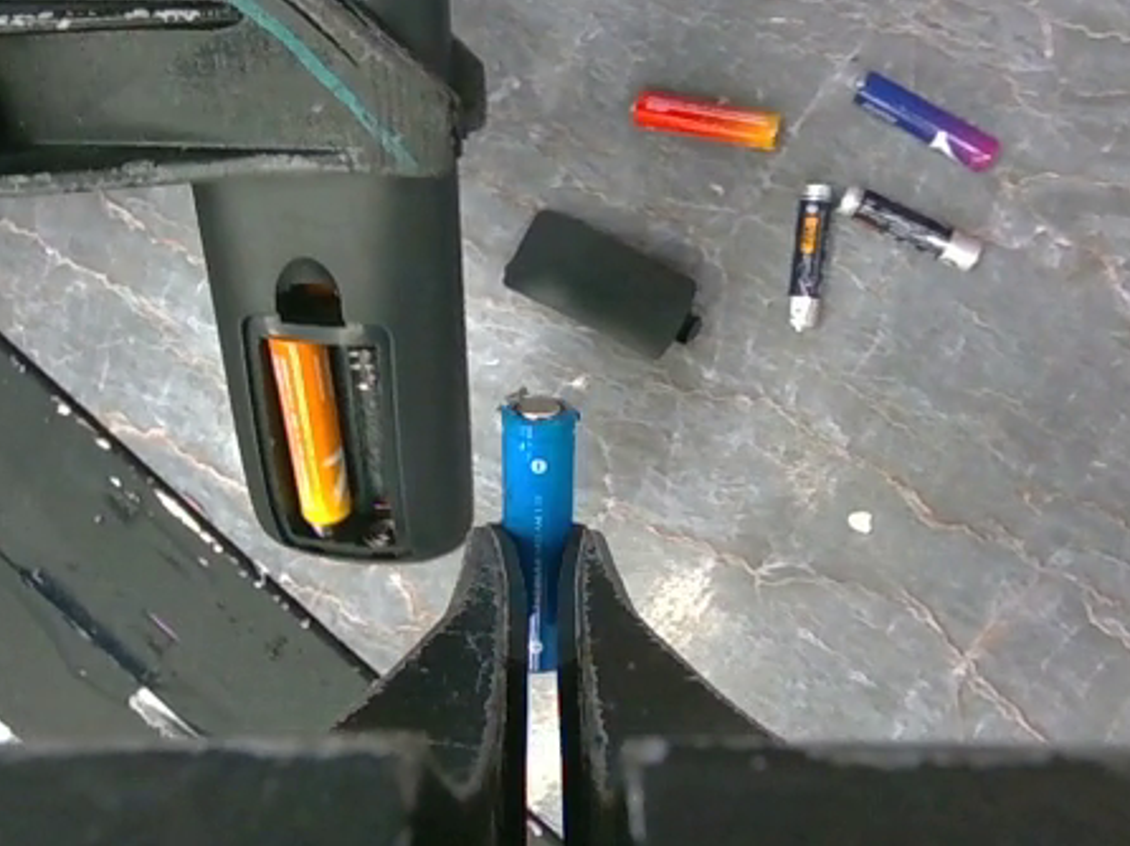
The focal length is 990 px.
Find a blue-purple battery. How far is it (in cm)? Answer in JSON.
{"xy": [964, 145], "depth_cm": 28.0}
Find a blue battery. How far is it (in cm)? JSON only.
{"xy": [538, 424], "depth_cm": 13.3}
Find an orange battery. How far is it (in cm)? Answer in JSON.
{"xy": [660, 110], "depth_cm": 29.2}
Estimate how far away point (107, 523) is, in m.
0.352
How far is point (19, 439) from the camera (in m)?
0.353
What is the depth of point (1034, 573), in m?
0.303
